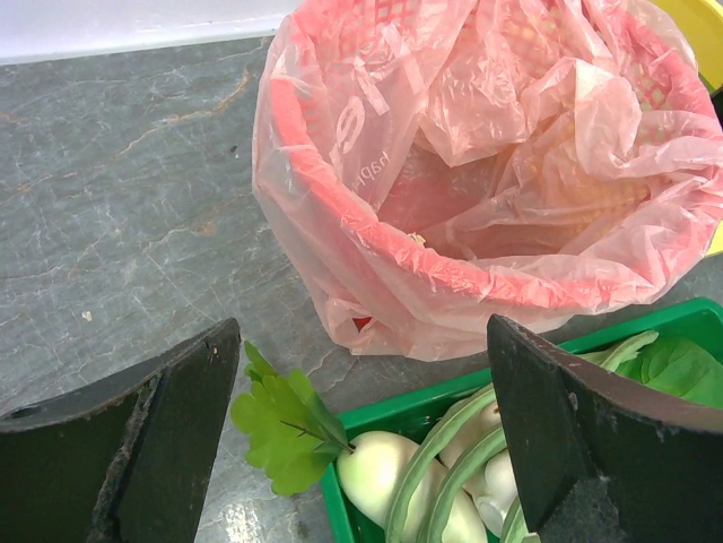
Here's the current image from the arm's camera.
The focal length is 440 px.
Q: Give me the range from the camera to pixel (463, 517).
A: 27.5 cm
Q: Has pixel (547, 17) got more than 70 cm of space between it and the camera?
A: No
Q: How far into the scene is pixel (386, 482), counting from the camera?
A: 27.6 cm
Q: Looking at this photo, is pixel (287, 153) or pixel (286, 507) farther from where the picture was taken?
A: Pixel (286, 507)
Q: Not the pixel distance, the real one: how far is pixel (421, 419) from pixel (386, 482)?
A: 7.0 cm
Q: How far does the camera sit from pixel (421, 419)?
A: 33.7 cm
